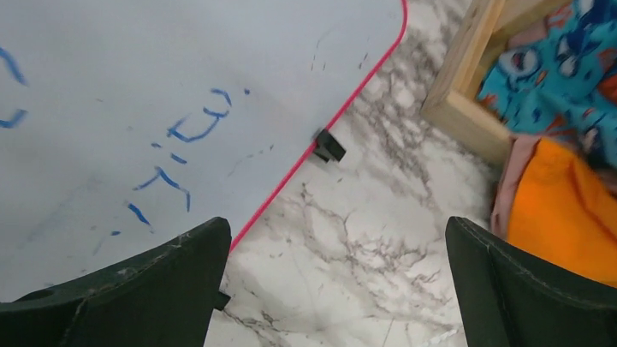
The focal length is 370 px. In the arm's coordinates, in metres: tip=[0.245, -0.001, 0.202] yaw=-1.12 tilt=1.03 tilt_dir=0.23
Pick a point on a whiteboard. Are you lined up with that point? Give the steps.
Whiteboard: at (176, 73)
Going straight down, the gripper lands at: (272, 225)
Offset right in the picture ≈ -0.071 m
Offset up in the picture ≈ 0.085 m
Picture right, in the arm's axes = (cos(yaw), sin(yaw)) = (cos(-1.12), sin(-1.12)) = (0.436, -0.900)
Picture up, in the arm's axes = (-sin(yaw), cos(yaw)) = (0.900, 0.436)
Move = offset right · picture right + offset up · picture up = -0.071 · (0.436, -0.900) + 0.085 · (0.900, 0.436) = (0.046, 0.101) m
Target = tip + move = (0.245, -0.001) + (0.046, 0.101) = (0.291, 0.100) m
Length of the move = √(0.046² + 0.101²) = 0.111 m
Lined up (within 0.02 m)? 0.111 ≥ 0.02, so no
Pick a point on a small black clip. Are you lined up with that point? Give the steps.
Small black clip: at (330, 150)
Going straight down, the gripper lands at: (272, 225)
Offset right in the picture ≈ 0.043 m
Offset up in the picture ≈ 0.063 m
Picture right, in the arm's axes = (cos(yaw), sin(yaw)) = (cos(-1.12), sin(-1.12)) = (0.436, -0.900)
Picture up, in the arm's axes = (-sin(yaw), cos(yaw)) = (0.900, 0.436)
Move = offset right · picture right + offset up · picture up = 0.043 · (0.436, -0.900) + 0.063 · (0.900, 0.436) = (0.075, -0.011) m
Target = tip + move = (0.245, -0.001) + (0.075, -0.011) = (0.320, -0.012) m
Length of the move = √(0.075² + (-0.011)²) = 0.076 m
Lined up (within 0.02 m)? 0.076 ≥ 0.02, so no
